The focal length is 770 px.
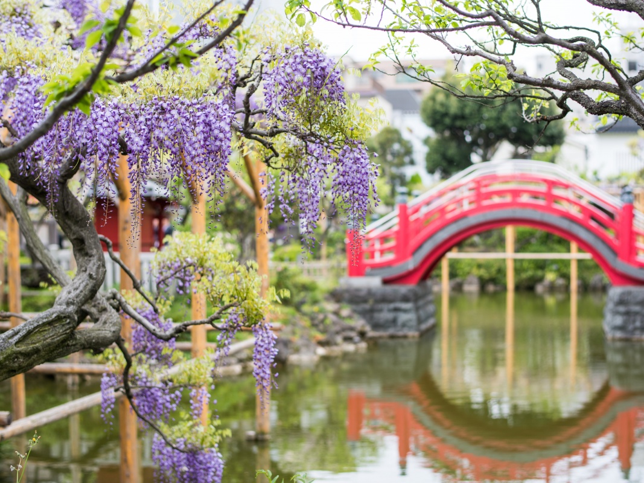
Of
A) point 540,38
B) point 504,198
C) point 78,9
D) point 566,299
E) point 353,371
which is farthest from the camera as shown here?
point 566,299

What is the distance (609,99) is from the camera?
11.2 feet

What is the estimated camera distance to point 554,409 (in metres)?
7.53

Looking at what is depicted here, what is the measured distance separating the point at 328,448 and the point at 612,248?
7567 millimetres

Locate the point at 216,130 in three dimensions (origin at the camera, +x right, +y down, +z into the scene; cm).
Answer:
(-43, -45, 315)

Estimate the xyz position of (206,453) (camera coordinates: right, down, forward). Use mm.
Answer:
(-660, 1212, 4432)

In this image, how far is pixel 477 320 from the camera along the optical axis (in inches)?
563

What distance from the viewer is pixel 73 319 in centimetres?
313

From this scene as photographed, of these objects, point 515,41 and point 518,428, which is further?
point 518,428

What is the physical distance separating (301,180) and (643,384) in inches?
254

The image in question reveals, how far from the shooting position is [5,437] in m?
4.41

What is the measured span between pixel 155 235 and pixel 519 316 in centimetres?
700

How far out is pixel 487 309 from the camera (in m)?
16.1

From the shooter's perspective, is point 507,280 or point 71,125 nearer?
point 71,125

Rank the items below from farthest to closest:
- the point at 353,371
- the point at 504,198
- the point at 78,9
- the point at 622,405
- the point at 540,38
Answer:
the point at 504,198
the point at 353,371
the point at 622,405
the point at 78,9
the point at 540,38

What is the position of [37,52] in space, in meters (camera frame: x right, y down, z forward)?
(-1.27, -0.85, 3.48)

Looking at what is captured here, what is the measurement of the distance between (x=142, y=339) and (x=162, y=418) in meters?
0.52

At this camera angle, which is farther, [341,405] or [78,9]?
[341,405]

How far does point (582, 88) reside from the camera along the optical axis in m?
3.13

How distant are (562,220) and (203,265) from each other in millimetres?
9268

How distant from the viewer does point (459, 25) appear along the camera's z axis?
3.49 m

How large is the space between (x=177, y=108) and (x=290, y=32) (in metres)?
0.58

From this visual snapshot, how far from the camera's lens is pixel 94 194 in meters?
3.23
